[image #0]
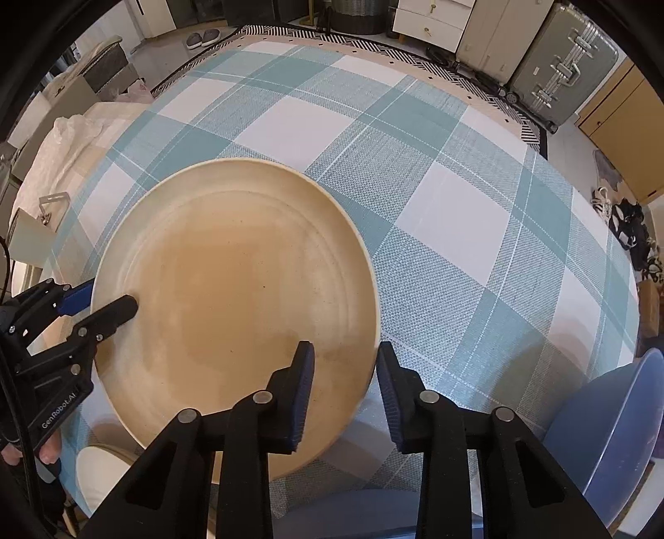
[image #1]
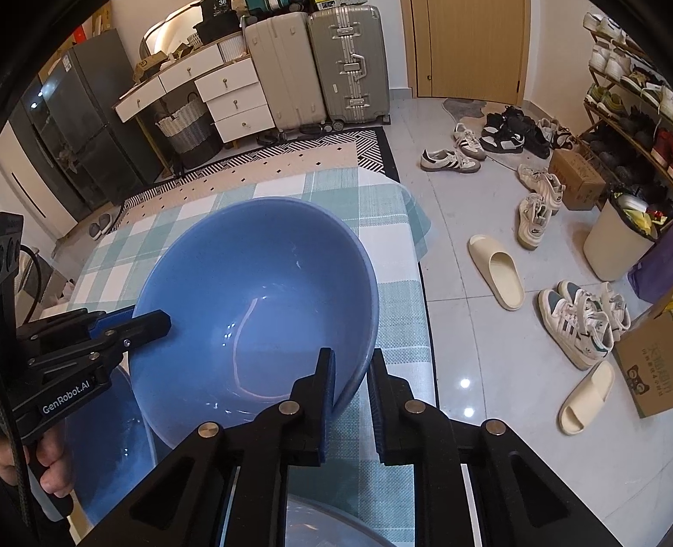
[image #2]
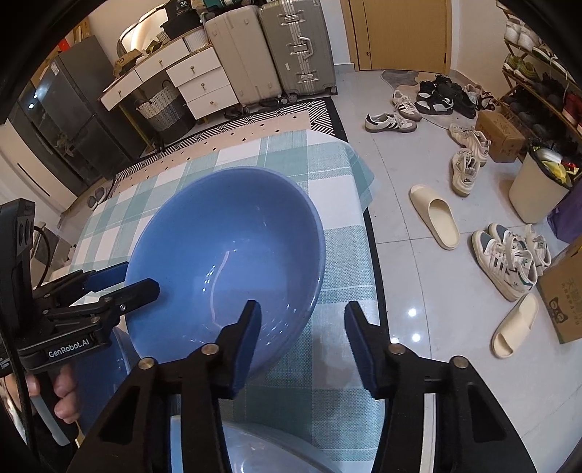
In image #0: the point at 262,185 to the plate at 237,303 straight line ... 81 millimetres
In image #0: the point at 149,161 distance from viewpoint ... 183 millimetres
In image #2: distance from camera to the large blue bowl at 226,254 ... 217 millimetres
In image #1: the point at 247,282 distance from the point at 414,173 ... 1085 millimetres
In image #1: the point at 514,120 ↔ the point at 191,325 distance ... 1772 millimetres
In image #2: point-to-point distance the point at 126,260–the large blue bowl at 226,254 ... 254 millimetres
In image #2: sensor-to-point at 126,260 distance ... 310 millimetres
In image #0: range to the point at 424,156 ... 189 millimetres
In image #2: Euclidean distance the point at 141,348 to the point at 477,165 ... 1090 millimetres
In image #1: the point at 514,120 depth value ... 1118 millimetres
